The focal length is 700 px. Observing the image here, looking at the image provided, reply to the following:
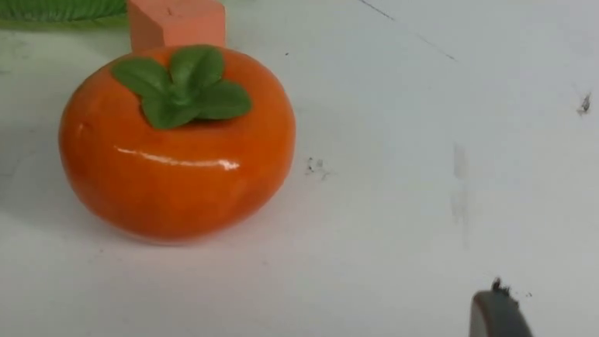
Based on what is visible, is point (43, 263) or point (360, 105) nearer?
point (43, 263)

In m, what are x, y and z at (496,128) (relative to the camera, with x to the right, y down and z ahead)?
(0.097, -0.019, 0.347)

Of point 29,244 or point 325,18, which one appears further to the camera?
point 325,18

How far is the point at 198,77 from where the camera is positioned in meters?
0.264

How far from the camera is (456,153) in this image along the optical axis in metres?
0.332

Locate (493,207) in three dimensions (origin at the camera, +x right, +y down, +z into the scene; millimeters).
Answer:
(85, 17, 307)

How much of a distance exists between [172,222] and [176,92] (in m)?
0.048

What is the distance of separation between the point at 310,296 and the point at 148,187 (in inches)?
2.89

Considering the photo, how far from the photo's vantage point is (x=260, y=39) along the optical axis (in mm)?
391

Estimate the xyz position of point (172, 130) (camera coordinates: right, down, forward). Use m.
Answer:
(-0.044, -0.013, 0.244)

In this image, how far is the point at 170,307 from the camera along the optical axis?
25.6 cm

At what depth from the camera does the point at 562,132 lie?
350mm

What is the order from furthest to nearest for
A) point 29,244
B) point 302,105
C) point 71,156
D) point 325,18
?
point 325,18 → point 302,105 → point 29,244 → point 71,156

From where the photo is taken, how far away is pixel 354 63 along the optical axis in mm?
379

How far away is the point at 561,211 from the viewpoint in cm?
30.9

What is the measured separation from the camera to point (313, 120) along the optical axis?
1.122 ft

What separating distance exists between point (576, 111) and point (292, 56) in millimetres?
150

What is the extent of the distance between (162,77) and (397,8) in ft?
0.684

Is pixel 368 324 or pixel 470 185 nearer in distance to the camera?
pixel 368 324

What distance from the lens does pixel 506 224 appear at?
30.0 cm

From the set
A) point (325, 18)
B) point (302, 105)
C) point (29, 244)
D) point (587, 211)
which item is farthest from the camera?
point (325, 18)

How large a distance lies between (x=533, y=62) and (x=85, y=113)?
0.837 feet

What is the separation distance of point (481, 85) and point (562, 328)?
0.496ft
